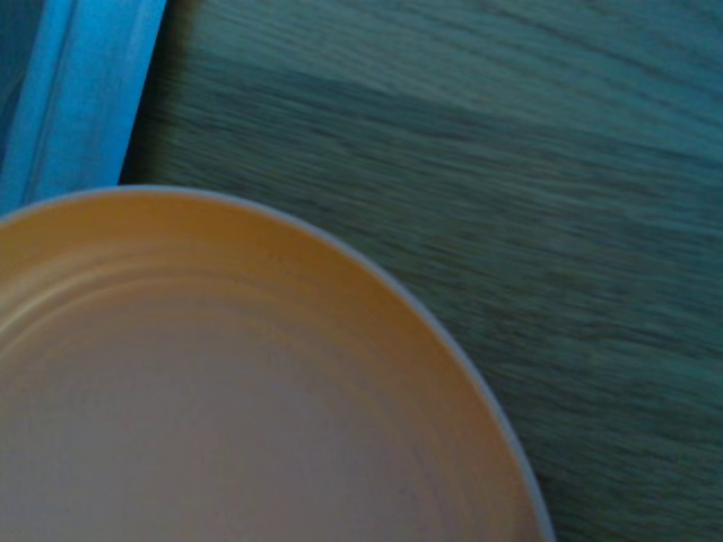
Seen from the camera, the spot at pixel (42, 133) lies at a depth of 19.6 centimetres.
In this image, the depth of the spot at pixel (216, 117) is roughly 18.9 centimetres.
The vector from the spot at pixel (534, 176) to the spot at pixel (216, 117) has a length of 8.9 centimetres.
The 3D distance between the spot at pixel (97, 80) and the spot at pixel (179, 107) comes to 2.2 centimetres.
